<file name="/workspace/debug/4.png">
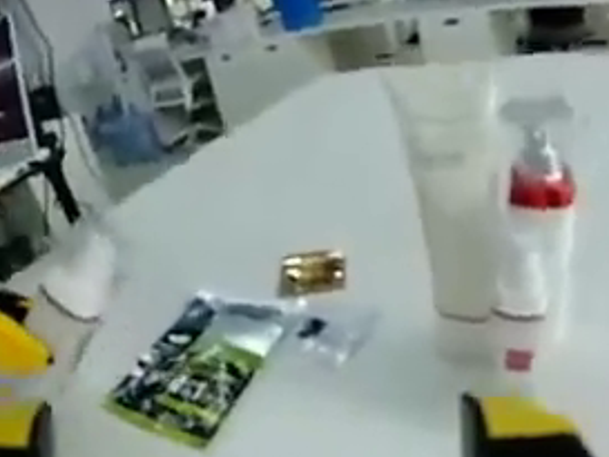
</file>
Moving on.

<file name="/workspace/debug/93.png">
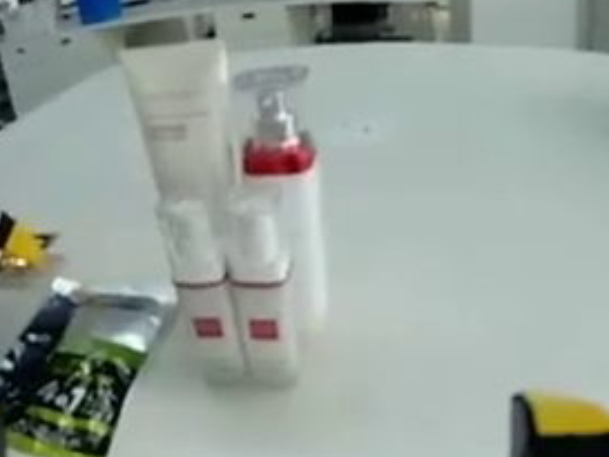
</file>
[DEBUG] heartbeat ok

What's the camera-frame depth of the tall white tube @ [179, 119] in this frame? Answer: Its depth is about 23.6 centimetres.
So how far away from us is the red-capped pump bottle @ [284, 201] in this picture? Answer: Roughly 24.0 centimetres.
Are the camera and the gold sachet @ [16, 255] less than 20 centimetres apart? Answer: no
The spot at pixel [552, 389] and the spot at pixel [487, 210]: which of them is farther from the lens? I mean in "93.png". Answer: The spot at pixel [487, 210], by depth.
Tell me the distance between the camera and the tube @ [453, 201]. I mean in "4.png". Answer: Around 25.6 centimetres.
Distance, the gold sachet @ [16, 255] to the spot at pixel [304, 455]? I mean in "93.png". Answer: The distance is about 25.8 centimetres.
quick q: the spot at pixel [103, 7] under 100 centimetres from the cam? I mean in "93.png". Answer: no
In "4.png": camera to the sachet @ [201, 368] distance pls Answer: Depth: 35.6 centimetres.
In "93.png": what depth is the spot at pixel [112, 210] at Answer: Looks like 46.6 centimetres.
